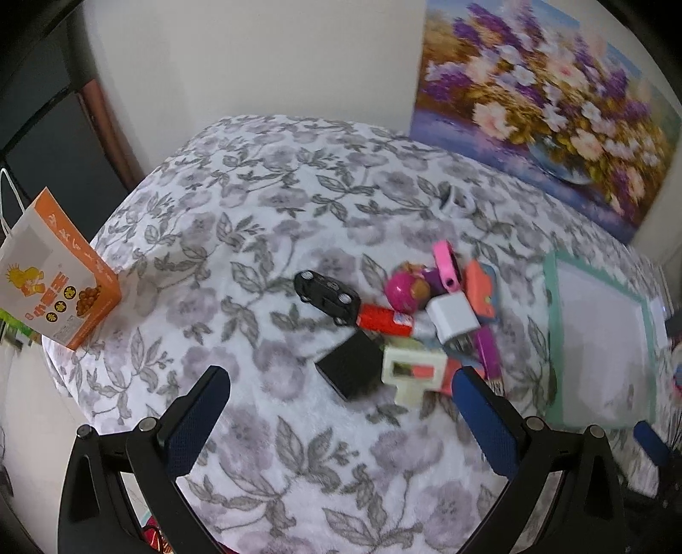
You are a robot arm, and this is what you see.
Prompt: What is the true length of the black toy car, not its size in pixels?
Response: ~7.2 centimeters

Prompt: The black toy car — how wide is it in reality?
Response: ~3.4 centimeters

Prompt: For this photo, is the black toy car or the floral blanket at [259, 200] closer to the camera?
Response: the black toy car

